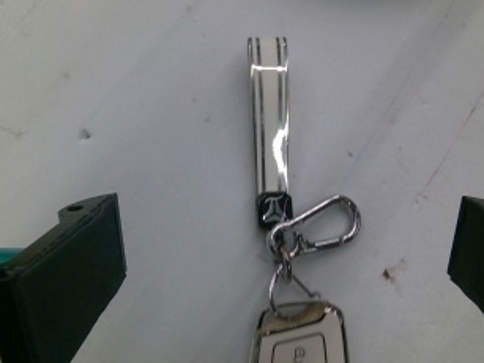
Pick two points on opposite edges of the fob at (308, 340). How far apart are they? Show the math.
Actual size ≈ 3.5 cm
Edges: (254, 340), (344, 340)
Size in the image = 344 - 254 = 90 px
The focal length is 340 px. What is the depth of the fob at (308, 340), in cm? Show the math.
Distance from the camera = focal length * actual size / size in the image = 340 * 3.5 / 90 = 13.2 cm
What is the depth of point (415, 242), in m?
0.159
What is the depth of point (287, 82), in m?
0.168
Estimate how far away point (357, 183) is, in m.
0.163
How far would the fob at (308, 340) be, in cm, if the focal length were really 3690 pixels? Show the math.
Distance from the camera = focal length * actual size / size in the image = 3690 * 3.5 / 90 = 143.5 cm
